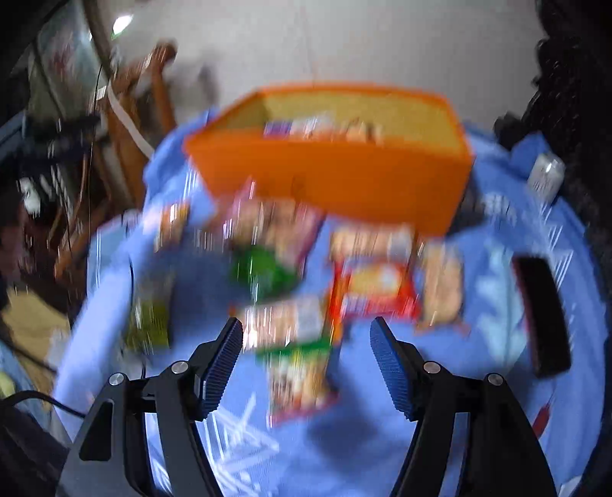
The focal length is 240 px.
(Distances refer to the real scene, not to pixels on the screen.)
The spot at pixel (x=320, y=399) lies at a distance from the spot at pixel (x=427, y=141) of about 16.3 in.
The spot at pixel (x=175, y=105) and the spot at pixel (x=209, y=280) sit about 25.9 in from each other.
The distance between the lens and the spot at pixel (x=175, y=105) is 21.3 in.
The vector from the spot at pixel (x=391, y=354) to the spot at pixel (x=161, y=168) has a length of 23.2 in.
